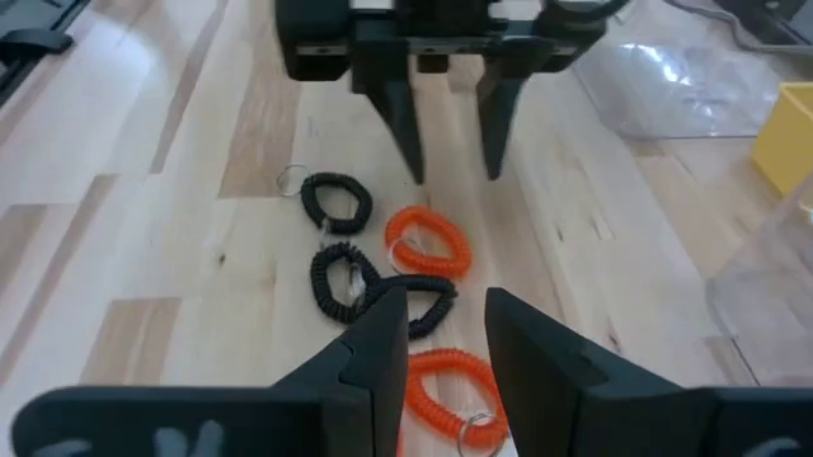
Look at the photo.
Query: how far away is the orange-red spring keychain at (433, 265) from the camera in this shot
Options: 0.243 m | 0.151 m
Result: 0.243 m
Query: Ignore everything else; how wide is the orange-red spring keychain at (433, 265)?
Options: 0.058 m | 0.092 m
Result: 0.058 m
